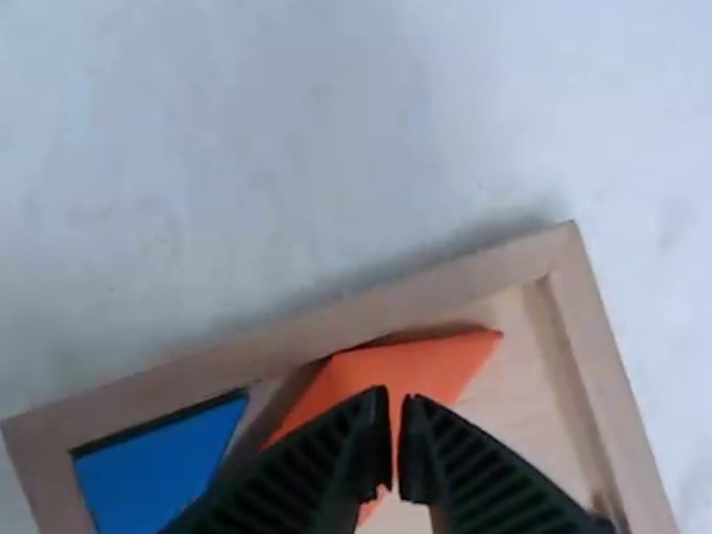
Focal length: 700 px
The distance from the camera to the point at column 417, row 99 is 0.14 metres.
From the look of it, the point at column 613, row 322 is 0.15 metres from the camera.
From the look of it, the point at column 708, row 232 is 0.15 metres from the camera.
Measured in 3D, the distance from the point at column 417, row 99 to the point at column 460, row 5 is 0.02 metres.
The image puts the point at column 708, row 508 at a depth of 0.15 metres.
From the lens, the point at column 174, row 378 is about 0.14 metres away.
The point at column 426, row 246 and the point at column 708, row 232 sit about 0.06 metres from each other.
